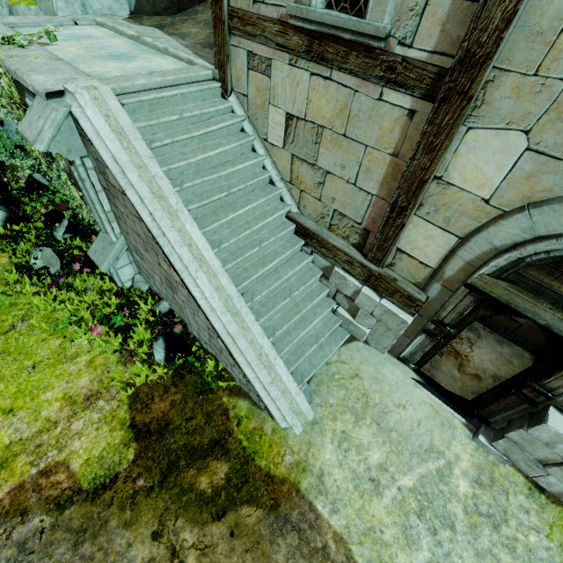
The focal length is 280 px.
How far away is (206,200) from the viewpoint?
4.64 meters

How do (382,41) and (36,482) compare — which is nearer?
(382,41)

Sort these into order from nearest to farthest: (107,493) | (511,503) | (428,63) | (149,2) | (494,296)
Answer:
(428,63) → (494,296) → (107,493) → (511,503) → (149,2)

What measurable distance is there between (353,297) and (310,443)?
105 inches

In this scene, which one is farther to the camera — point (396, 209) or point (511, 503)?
point (511, 503)

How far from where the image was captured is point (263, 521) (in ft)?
13.2

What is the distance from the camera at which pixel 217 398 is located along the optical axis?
199 inches

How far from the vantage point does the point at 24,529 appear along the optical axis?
148 inches

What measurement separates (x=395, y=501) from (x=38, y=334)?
275 inches

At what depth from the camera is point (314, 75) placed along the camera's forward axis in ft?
13.2

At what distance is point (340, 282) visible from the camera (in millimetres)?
5422

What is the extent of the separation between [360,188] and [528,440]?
4.53 meters

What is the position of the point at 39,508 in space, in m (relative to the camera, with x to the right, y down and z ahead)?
(-3.36, 3.15, 3.90)

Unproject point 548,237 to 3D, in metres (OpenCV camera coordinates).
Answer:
(2.91, -0.47, 3.07)

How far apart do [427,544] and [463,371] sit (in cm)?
293

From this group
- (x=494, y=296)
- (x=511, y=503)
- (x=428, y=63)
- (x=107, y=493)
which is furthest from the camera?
(x=511, y=503)

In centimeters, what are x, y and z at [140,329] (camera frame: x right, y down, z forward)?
(-275, 93, 549)

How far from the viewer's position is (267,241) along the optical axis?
5.20 metres

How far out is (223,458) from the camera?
448 cm

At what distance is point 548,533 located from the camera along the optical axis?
13.8 ft

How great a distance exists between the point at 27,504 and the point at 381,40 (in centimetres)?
751

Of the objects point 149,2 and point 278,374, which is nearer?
point 278,374

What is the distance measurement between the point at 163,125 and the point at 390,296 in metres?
4.74
